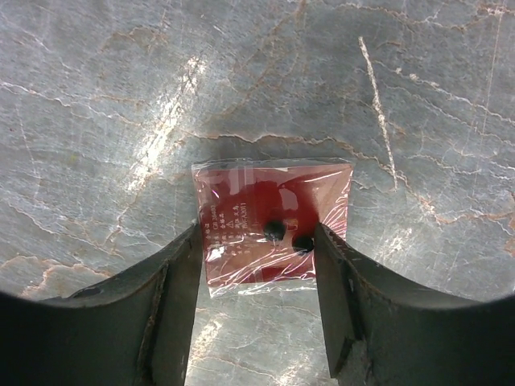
The distance from the camera to the red packet comes out to 0.143 metres.
The true width of the red packet is 0.068 metres.
